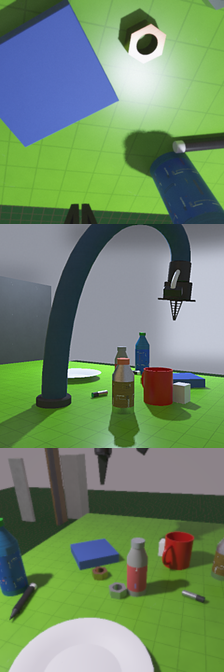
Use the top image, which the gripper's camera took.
Tell me how to nudge the arm so it's aiming right at the nut at (151, 48). 0.085m right; 0.006m up
Sideways move to line up with the marker, please. 0.192m right
The bottle: still ahead of the fingertips after they advance 0.4m in the direction they face? nope
Where is the bottle left-right relative to the gripper fingers, and how far? 0.141m right
Question for the scene: gripper goes 0.5m ahead in its facing direction — is the nut at (151, 48) still beyond it? nope
How far into the scene is the marker, counting from the camera? 0.396m
